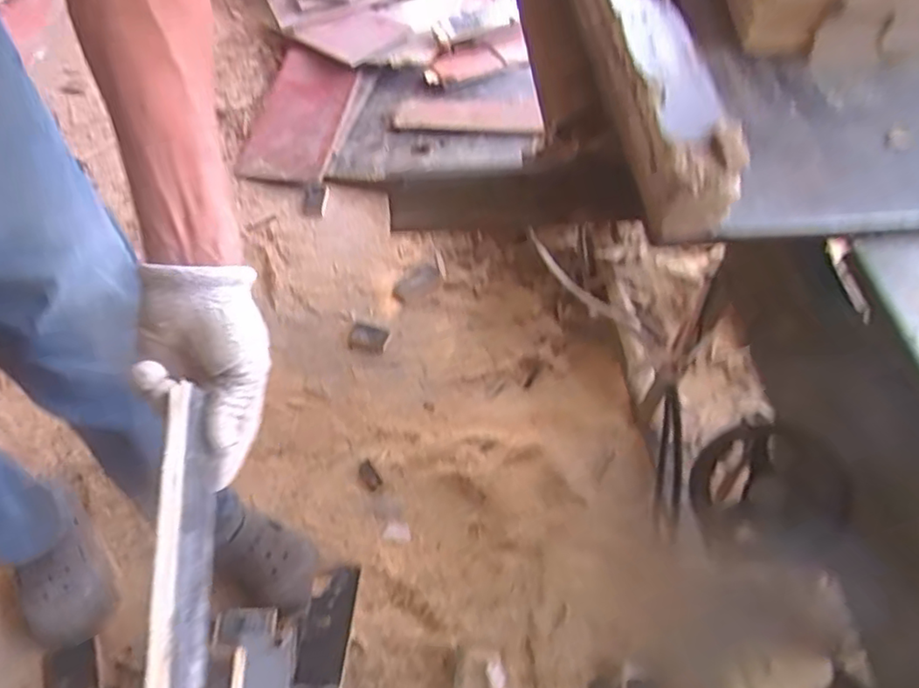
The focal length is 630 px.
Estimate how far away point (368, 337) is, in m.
1.342
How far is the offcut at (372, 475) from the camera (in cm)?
116.7
